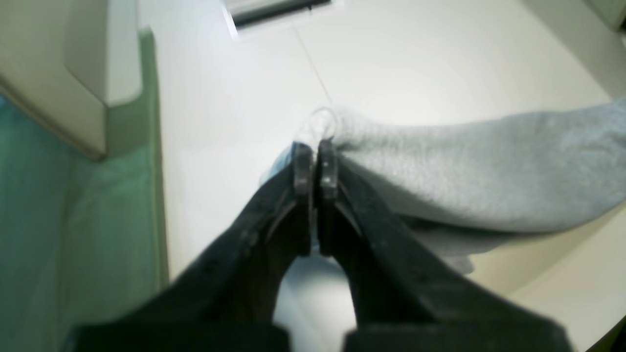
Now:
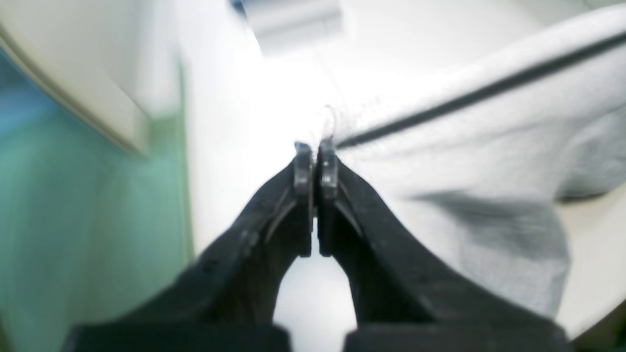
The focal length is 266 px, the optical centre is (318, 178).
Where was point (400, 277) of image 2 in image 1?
on the gripper
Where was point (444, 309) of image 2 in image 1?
on the gripper
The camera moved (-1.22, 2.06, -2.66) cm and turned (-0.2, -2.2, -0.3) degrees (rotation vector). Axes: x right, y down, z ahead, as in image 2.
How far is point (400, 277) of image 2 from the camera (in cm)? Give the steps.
Match in image 1: it moves with the camera, so can't triangulate
Depth by eye ~ 5.5 cm
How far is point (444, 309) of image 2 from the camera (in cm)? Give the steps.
Match in image 1: it moves with the camera, so can't triangulate
Depth by eye ~ 4.7 cm
